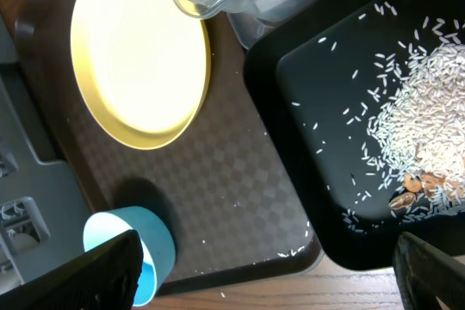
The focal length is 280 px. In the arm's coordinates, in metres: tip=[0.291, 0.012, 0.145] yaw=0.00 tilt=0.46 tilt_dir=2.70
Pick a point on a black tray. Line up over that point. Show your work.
Black tray: pixel (296, 72)
Spot straight below the gripper: (341, 155)
Offset right in the image ≈ -0.041 m
Offset up in the image ≈ 0.068 m
Image right, in the arm's axes = (cos(yaw), sin(yaw)) = (cos(0.00), sin(0.00)) = (1.000, 0.000)
Image up, in the arm's axes = (-sin(yaw), cos(yaw)) = (0.000, 1.000)
Move = offset right × image right + offset up × image up = -0.041 × (1.000, 0.000) + 0.068 × (0.000, 1.000) = (-0.041, 0.068) m
Goal = tip + move = (0.291, 0.012) + (-0.041, 0.068) = (0.250, 0.080) m
Distance to move = √((-0.041)² + 0.068²) = 0.079 m
Lined up before the move (within 0.02 m)? 0.079 ≥ 0.02, so no
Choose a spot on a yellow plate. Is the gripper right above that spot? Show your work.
Yellow plate: pixel (139, 43)
Spot straight below the gripper: (341, 155)
Offset right in the image ≈ -0.215 m
Offset up in the image ≈ 0.100 m
Image right, in the arm's axes = (cos(yaw), sin(yaw)) = (cos(0.00), sin(0.00)) = (1.000, 0.000)
Image up, in the arm's axes = (-sin(yaw), cos(yaw)) = (0.000, 1.000)
Move = offset right × image right + offset up × image up = -0.215 × (1.000, 0.000) + 0.100 × (0.000, 1.000) = (-0.215, 0.100) m
Goal = tip + move = (0.291, 0.012) + (-0.215, 0.100) = (0.076, 0.112) m
Distance to move = √((-0.215)² + 0.100²) = 0.237 m
Lined up (within 0.02 m)? 0.237 ≥ 0.02, so no
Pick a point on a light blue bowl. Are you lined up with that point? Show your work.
Light blue bowl: pixel (108, 223)
Spot straight below the gripper: (341, 155)
Offset right in the image ≈ -0.247 m
Offset up in the image ≈ -0.098 m
Image right, in the arm's axes = (cos(yaw), sin(yaw)) = (cos(0.00), sin(0.00)) = (1.000, 0.000)
Image up, in the arm's axes = (-sin(yaw), cos(yaw)) = (0.000, 1.000)
Move = offset right × image right + offset up × image up = -0.247 × (1.000, 0.000) + (-0.098) × (0.000, 1.000) = (-0.247, -0.098) m
Goal = tip + move = (0.291, 0.012) + (-0.247, -0.098) = (0.044, -0.086) m
Distance to move = √((-0.247)² + (-0.098)²) = 0.266 m
Lined up (within 0.02 m)? 0.266 ≥ 0.02, so no
